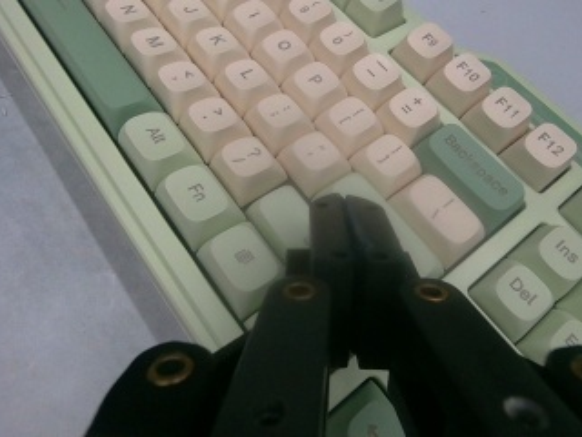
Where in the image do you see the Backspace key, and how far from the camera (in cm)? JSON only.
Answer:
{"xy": [473, 173], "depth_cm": 12.1}

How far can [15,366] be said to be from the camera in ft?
0.37

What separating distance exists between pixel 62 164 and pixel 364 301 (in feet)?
0.40

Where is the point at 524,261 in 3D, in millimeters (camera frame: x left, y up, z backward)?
(-69, -13, -112)

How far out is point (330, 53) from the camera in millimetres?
140

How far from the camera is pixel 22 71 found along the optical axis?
0.15 metres

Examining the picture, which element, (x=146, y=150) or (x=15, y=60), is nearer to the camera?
(x=146, y=150)

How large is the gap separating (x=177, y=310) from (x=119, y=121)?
0.201 feet

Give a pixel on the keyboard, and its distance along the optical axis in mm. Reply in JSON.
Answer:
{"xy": [226, 110], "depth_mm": 126}

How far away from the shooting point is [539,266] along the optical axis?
11.0cm

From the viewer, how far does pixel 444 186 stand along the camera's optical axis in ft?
0.39

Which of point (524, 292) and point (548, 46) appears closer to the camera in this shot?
point (524, 292)

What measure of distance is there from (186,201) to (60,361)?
0.189 ft

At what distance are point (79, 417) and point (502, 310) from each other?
0.12 meters

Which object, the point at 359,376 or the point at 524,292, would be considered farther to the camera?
the point at 524,292

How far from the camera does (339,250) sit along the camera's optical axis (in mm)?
79

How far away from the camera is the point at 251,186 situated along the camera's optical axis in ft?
0.38

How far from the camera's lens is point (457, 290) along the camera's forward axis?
7.0 cm

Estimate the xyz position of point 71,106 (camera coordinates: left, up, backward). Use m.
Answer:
(0.071, 0.036, -0.131)
